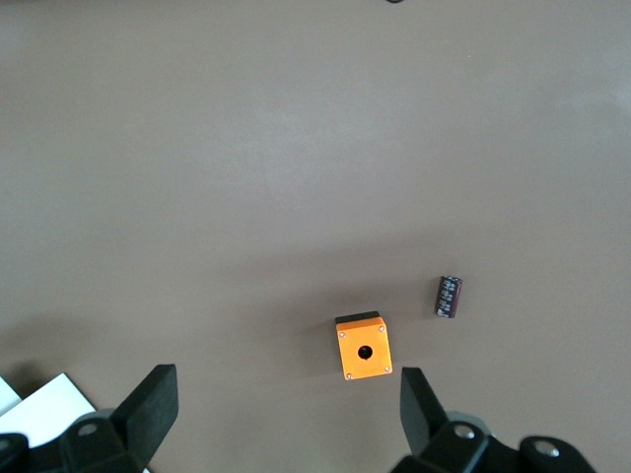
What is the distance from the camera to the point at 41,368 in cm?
62.3

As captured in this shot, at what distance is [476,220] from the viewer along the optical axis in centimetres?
60.4

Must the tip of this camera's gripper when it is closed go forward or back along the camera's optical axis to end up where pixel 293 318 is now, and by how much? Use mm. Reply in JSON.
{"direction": "forward", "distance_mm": 456}

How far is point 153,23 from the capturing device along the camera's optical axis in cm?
55.6

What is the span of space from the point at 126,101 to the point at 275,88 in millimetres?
225

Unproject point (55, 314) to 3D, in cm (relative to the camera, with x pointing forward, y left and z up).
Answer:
(61.2, 42.5, -12.4)

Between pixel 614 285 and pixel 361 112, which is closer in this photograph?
pixel 361 112

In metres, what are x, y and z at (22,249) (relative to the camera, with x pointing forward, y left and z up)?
(0.596, 0.467, -0.019)

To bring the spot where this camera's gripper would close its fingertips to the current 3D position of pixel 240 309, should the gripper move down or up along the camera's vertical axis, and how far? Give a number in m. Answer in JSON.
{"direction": "down", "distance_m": 0.056}

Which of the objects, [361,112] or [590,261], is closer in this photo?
[361,112]

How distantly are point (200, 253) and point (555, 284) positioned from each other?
577 mm

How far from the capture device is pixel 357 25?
1.842 ft

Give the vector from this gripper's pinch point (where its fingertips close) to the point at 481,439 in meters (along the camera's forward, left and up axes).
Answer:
(-0.062, -0.055, 0.006)

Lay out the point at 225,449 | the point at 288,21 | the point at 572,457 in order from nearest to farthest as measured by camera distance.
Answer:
the point at 572,457 < the point at 288,21 < the point at 225,449

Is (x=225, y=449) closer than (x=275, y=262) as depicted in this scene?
No

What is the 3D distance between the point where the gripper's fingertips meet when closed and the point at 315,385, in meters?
0.51

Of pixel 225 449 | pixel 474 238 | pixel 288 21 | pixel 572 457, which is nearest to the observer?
pixel 572 457

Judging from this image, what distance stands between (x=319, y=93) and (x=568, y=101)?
38.3 cm

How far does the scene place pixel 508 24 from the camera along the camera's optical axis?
56.5 centimetres

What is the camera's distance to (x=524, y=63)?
573 mm

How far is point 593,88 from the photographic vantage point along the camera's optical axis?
0.58 m

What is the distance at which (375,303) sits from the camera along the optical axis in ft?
2.03

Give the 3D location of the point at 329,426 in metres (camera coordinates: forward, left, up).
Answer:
(0.648, -0.020, -0.322)

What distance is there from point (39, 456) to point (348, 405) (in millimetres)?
598

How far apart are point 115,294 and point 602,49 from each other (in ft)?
2.77

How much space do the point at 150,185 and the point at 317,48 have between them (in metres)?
0.33

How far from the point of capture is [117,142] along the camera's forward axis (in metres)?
0.58
